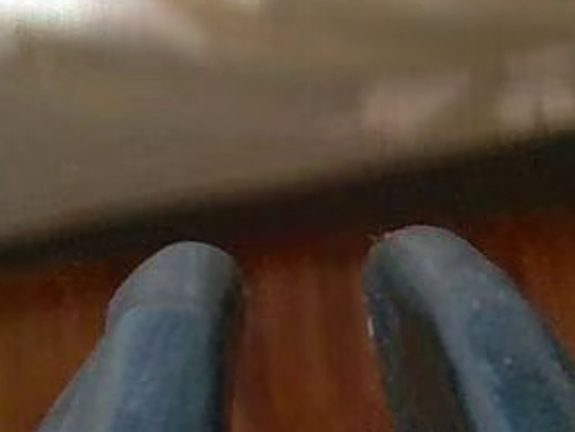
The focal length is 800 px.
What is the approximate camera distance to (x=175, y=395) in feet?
0.205

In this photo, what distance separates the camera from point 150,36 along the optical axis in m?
0.307

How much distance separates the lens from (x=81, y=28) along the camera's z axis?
298mm

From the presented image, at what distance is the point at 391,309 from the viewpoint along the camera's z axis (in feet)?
0.282

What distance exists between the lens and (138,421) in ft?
0.197

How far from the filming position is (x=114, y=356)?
0.067 metres

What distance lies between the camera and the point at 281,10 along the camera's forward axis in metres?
0.303

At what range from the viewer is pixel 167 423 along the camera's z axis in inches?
2.38

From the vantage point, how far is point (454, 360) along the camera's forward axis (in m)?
0.067
